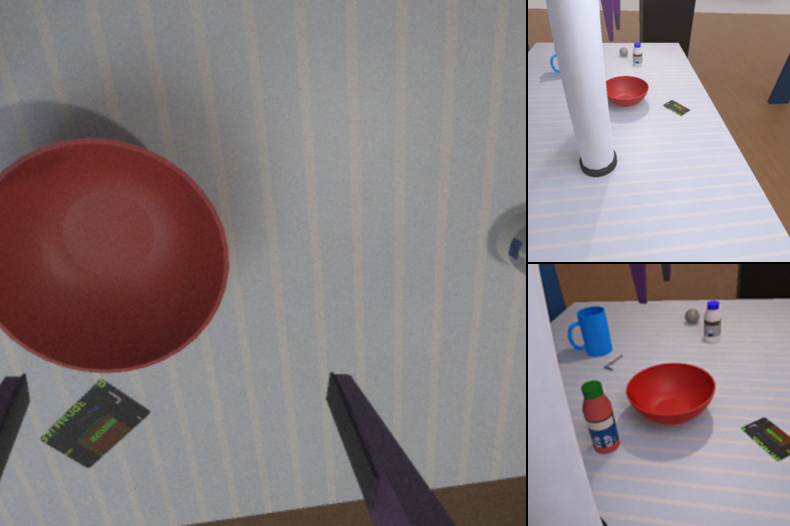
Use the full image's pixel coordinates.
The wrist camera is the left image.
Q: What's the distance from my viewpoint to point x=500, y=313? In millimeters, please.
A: Approximately 442 millimetres
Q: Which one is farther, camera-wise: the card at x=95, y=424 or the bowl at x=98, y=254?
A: The card
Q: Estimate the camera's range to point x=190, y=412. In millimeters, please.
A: Approximately 438 millimetres
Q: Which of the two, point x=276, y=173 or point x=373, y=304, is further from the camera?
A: Point x=373, y=304
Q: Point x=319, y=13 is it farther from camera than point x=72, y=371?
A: Nope
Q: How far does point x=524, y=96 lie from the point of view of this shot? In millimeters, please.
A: Approximately 367 millimetres
